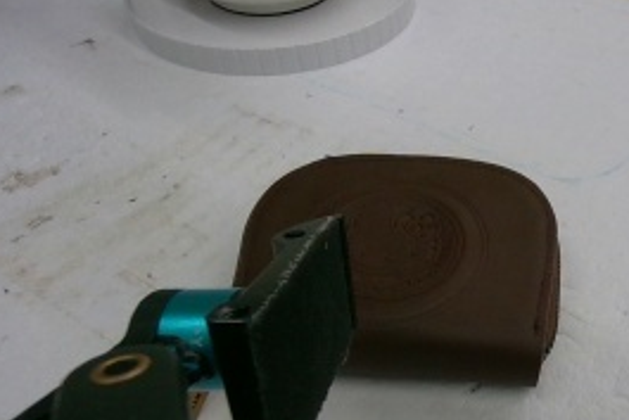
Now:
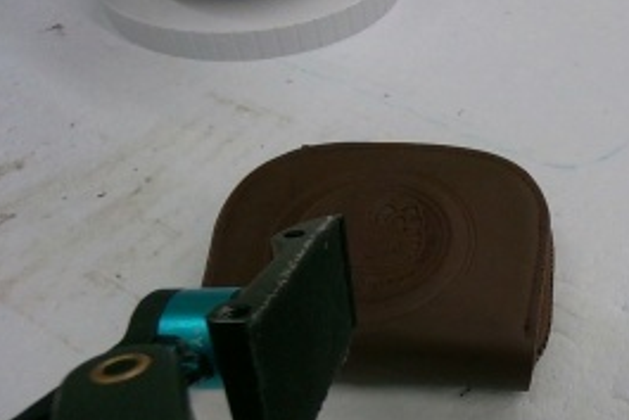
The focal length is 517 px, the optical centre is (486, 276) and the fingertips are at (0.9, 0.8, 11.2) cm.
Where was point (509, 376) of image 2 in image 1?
[518, 373]
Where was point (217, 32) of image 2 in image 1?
[240, 48]
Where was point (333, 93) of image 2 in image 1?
[350, 108]
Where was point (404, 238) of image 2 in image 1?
[422, 243]
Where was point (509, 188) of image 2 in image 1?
[518, 198]
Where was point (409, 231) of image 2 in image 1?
[426, 237]
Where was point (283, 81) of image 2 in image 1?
[303, 96]
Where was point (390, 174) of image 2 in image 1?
[407, 184]
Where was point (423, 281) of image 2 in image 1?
[439, 283]
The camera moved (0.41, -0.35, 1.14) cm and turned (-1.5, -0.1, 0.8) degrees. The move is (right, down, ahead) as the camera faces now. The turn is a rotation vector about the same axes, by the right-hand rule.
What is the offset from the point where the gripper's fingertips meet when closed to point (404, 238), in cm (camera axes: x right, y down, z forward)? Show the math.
In image 1: (422, 243)
Lens distortion: small
Without the rotation = (422, 243) rotated by (1.5, 0.1, -0.8) degrees = (422, 230)
Parallax in x = 422 − 404 = 18 px
Pixels from centre = 422 − 486 = -64 px
Depth = (focal length × move right − pixels from centre × move ahead) / parallax = (517 × 0.41 − (-64) × 1.14) / 18 = (211.97 − (-72.96)) / 18 = 284.93 / 18 = 15.8 cm
Right of the camera = (x − centre x) × depth / focal length = (404 − 486) × 15.8 / 517 = -2.5 cm
Down from the camera = (y − centre y) × depth / focal length = (238 − 276) × 15.8 / 517 = -1.2 cm
Offset = (right, down, depth) − fingertips = (-2.5, -1.2, 15.8) − (0.9, 0.8, 11.2) = (-3.4, -2.0, 4.6) cm
Between the fingers? no
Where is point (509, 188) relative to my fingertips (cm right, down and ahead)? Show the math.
In image 1: (518, 198)
Lens distortion: small
Without the rotation = (518, 198) rotated by (1.5, 0.1, -0.8) degrees = (518, 184)
Parallax in x = 518 − 509 = 9 px, too small to triangulate
Estimated depth ≈ 17.4 cm
Right of the camera = (x − centre x) × depth / focal length = (509 − 486) × 17.4 / 517 = 0.8 cm
Down from the camera = (y − centre y) × depth / focal length = (188 − 276) × 17.4 / 517 = -3.0 cm
Offset = (right, down, depth) − fingertips = (0.8, -3.0, 17.4) − (0.9, 0.8, 11.2) = (-0.1, -3.8, 6.2) cm
Between the fingers? no
